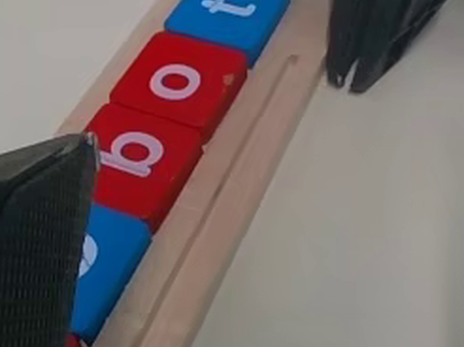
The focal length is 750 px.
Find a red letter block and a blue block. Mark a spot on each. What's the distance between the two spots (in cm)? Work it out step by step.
Red letter block: at (183, 78), depth ≈ 21.0 cm
Blue block: at (225, 10), depth ≈ 23.1 cm
Gap in the image plane ≈ 2.3 cm
Depth gap = 23.1 − 21.0 = 2.1 cm
Total distance = √(gap in the image plane² + depth gap²) = √(2.3² + 2.1²) = 3.1 cm
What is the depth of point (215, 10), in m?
0.23
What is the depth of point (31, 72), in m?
0.23
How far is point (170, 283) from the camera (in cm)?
17.5
